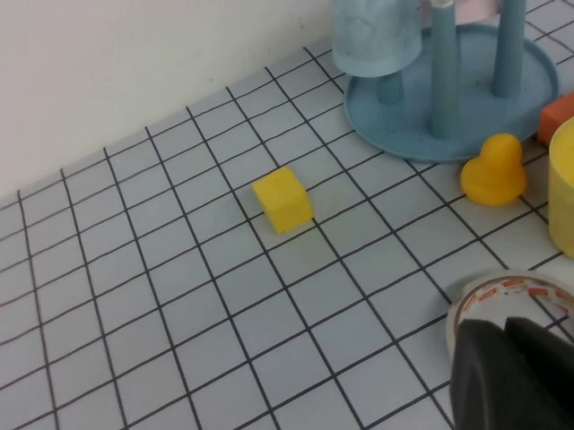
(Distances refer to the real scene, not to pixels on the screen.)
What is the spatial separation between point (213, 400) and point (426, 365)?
150 millimetres

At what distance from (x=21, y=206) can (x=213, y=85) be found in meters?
0.240

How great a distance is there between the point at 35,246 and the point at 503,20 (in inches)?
18.49

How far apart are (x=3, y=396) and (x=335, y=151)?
1.142 ft

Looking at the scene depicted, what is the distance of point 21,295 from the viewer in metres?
0.493

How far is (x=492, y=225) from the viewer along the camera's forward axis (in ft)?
1.400

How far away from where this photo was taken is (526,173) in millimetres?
450

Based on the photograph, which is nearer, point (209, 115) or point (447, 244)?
point (447, 244)

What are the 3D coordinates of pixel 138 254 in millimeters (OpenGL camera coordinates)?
(-135, -31, -491)

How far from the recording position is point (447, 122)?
48.2 cm

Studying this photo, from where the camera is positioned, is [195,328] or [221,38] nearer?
[195,328]

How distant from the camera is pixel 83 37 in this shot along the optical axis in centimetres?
51.7

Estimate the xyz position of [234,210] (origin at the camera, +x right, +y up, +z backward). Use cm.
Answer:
(-5.0, 1.0, -50.0)

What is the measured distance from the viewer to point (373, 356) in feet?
1.254

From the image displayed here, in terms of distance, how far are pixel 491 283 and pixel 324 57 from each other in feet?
1.126

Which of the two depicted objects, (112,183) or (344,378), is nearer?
(344,378)

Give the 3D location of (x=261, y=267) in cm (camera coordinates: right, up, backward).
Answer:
(-2.3, -3.9, -45.1)

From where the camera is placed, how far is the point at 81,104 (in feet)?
1.828

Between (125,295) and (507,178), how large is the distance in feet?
1.066

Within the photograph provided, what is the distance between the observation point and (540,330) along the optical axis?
0.351ft

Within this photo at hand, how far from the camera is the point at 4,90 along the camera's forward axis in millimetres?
515
